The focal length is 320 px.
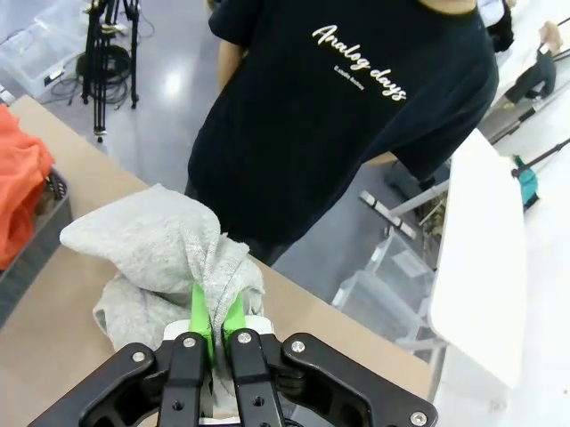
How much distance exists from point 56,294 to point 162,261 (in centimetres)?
44.7

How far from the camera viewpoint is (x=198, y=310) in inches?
4.71

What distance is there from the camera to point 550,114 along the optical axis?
1.99 meters

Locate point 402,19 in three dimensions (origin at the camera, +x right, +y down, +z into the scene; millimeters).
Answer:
(139, -239, 313)

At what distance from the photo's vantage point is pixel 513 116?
94.62 inches

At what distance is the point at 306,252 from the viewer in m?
1.77

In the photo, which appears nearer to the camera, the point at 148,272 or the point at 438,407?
the point at 148,272

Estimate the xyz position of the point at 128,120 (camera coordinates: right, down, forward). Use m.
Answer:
(-0.847, -0.553, 1.575)

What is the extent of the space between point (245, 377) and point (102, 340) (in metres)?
0.48

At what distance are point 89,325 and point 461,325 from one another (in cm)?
93.9

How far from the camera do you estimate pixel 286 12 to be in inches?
14.45

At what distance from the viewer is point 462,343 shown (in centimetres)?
80.3

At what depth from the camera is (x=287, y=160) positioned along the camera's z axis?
0.53 metres

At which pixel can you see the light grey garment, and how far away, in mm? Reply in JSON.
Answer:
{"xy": [150, 240], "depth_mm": 148}

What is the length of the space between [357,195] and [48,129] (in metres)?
1.85

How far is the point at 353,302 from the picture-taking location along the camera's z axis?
1.64 meters

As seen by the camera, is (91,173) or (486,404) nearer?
(91,173)

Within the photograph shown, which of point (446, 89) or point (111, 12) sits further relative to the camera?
point (111, 12)
